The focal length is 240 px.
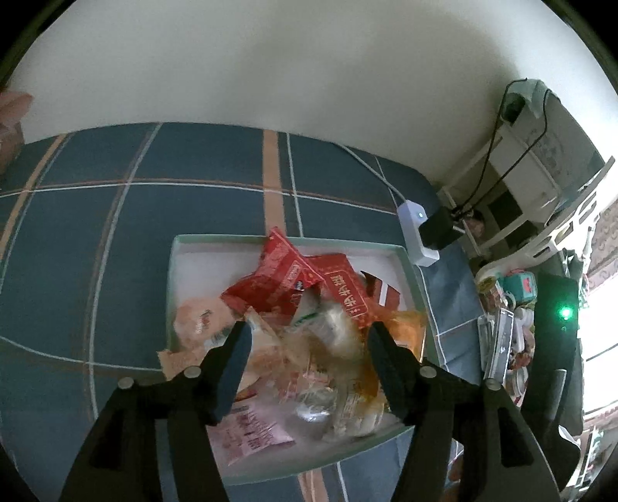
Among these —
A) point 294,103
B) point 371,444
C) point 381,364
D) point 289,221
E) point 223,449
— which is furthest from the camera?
point 294,103

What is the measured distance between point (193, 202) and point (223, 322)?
0.544 feet

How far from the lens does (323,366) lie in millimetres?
179

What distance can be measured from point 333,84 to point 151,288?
0.41m

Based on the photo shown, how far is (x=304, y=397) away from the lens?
0.546 feet

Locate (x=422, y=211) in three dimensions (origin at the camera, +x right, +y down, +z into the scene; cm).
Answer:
(21.5, -10.0, 39.9)

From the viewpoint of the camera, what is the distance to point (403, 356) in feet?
0.28

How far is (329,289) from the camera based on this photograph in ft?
0.85

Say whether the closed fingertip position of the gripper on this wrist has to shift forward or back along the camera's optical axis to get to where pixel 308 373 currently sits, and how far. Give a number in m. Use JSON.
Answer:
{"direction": "forward", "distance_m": 0.037}

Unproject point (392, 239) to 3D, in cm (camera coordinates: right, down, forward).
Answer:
(14.0, -4.1, 37.1)

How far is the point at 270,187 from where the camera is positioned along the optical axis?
320 millimetres

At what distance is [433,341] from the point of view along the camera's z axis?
0.888 feet

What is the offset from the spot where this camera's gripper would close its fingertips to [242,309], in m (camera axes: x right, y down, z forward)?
(-0.060, 0.007, 0.079)

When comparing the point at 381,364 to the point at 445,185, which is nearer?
the point at 381,364

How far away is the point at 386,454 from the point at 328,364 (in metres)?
0.17

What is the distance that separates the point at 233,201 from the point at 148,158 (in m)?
0.16

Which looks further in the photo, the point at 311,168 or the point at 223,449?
the point at 311,168

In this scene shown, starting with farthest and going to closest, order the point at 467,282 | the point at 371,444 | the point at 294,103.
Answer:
the point at 467,282, the point at 294,103, the point at 371,444

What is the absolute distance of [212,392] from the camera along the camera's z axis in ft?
0.22

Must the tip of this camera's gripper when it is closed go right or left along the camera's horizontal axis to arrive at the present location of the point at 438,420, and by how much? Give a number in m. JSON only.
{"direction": "right", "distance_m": 0.039}

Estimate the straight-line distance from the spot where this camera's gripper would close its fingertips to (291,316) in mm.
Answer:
103

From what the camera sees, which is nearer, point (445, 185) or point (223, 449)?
point (223, 449)

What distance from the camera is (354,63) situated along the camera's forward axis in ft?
0.94

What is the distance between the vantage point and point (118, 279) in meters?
0.19

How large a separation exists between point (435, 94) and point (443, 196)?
1.011 feet

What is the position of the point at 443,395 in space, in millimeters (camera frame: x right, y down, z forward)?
(45, 43, 60)

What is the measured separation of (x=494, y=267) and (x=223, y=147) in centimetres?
58.3
